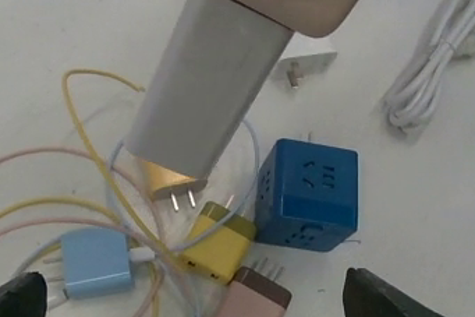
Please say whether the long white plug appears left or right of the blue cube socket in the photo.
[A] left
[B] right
[A]

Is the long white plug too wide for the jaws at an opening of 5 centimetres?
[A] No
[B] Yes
[A]

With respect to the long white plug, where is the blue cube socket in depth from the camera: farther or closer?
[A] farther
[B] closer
[A]

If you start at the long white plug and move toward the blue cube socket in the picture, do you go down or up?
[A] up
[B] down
[B]

